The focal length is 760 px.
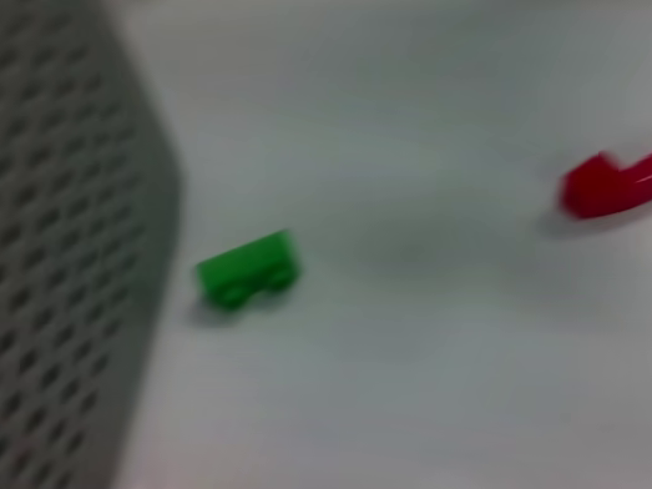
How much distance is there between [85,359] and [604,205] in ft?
0.526

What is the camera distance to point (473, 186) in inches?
10.10

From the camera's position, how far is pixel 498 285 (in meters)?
0.238

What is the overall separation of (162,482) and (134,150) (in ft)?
0.314

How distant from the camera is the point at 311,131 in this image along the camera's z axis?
0.278 m

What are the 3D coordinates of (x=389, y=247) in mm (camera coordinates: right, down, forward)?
(21, 1, 250)

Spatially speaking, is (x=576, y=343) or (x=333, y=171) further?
(x=333, y=171)

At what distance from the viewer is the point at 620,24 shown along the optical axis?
28.3cm

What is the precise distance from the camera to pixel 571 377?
220mm

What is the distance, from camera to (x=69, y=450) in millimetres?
186

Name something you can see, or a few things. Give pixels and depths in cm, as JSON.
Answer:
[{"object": "bin wall", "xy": [40, 252], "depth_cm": 16.9}]

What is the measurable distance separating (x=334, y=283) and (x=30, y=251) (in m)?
0.105

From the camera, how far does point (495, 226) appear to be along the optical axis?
0.248m

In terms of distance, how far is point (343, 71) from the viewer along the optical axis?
0.290 metres

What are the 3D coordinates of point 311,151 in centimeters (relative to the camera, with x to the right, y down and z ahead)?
(-0.5, -3.4, 27.3)

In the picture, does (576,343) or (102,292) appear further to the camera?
(576,343)

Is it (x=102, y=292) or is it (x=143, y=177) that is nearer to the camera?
(x=102, y=292)

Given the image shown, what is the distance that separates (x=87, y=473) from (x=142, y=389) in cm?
4.2
